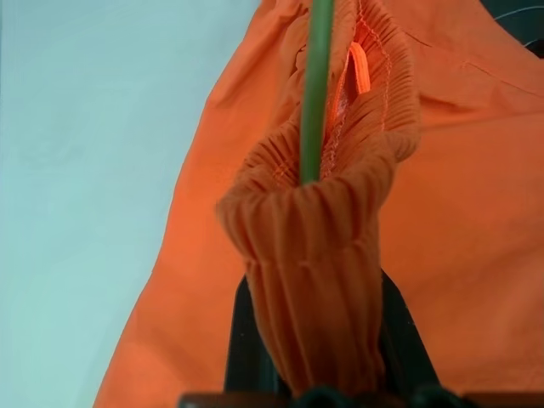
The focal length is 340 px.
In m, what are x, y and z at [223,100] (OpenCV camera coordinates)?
(-0.030, -0.065, 0.212)

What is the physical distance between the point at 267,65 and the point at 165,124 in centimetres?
12.1

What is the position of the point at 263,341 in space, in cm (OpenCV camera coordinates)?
(-0.2, 2.5, 6.2)

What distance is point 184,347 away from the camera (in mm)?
170

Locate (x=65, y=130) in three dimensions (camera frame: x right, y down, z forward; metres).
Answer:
(-0.194, -0.068, 0.313)

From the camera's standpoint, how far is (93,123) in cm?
30.8

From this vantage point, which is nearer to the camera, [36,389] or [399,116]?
[399,116]

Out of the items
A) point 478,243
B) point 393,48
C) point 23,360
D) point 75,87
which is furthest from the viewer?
point 75,87

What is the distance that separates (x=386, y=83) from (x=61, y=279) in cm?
26.3

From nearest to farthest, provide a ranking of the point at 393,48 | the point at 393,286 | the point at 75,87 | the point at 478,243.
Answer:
the point at 393,286, the point at 393,48, the point at 478,243, the point at 75,87

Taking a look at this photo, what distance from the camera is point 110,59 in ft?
1.102

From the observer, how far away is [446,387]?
151mm

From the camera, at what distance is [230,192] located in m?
0.075

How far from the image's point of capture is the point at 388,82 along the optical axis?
105 millimetres

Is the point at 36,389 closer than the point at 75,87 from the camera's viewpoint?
Yes

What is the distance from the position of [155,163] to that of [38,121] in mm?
150

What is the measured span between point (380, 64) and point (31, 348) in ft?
0.941

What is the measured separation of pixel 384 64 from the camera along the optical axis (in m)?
0.109

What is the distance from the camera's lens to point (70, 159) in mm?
297

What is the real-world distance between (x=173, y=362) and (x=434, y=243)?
0.144 metres

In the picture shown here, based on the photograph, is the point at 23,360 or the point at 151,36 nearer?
the point at 23,360

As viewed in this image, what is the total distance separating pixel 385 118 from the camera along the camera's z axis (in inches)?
3.75
